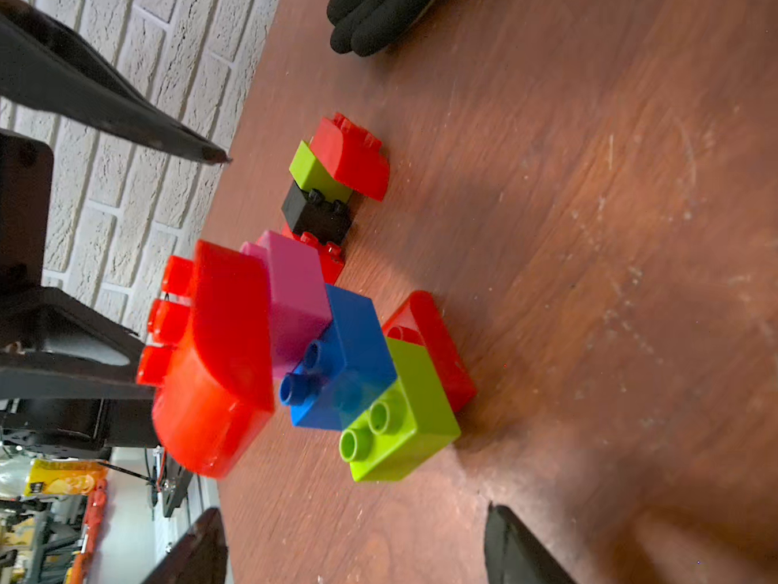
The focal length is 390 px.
Query: From the camera's view, does the lime green brick at 404,423 sit left or right of the gripper?
Result: right
Query: jaws right of the pink brick at 297,292?
Result: yes
Query: Gripper should close in on the lego at 310,362. Down or up in the image?
Result: up
Query: Compared to the pink brick at 297,292, is the lime green brick at 404,423 down or up on screen?
Result: down
Query: Please indicate whether the gripper jaws are to the right or left of the lego at 310,362 in the image.
Result: right
